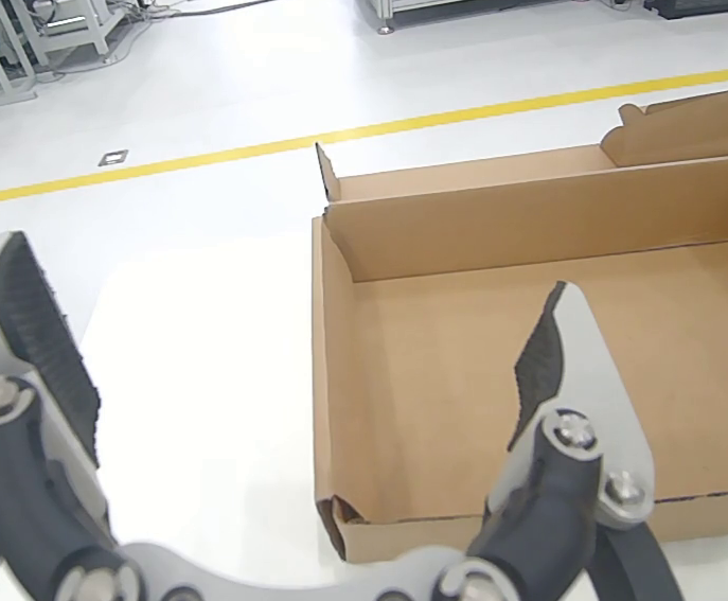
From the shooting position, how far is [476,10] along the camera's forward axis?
2.907 metres

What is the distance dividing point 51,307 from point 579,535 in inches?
4.01

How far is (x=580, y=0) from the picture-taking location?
287.2cm

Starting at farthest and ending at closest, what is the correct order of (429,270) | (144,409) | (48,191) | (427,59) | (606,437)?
(427,59), (48,191), (429,270), (144,409), (606,437)

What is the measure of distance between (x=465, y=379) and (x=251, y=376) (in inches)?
5.60

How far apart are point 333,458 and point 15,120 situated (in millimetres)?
3225

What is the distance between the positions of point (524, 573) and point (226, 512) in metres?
0.253

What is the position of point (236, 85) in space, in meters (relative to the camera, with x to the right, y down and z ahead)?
(-0.666, -1.144, 2.553)

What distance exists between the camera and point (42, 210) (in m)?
1.882

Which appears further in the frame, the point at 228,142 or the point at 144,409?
the point at 228,142

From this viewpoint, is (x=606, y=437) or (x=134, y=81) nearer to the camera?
(x=606, y=437)

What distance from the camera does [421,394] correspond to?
323 mm

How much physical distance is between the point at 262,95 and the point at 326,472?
2515 millimetres

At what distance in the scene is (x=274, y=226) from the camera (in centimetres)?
171.1

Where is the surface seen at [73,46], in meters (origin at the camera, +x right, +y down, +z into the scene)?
(-1.932, -1.705, 3.006)

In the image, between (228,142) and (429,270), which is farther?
(228,142)

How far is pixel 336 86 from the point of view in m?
2.409

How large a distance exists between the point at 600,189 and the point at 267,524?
1.030 feet

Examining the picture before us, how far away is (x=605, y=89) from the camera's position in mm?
2159

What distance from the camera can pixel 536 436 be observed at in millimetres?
88

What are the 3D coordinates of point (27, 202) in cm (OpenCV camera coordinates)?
(-141.5, -40.4, 191.9)

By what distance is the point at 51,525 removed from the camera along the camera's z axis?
0.063 meters

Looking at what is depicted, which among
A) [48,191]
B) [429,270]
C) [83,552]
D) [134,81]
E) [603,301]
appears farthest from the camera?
[134,81]
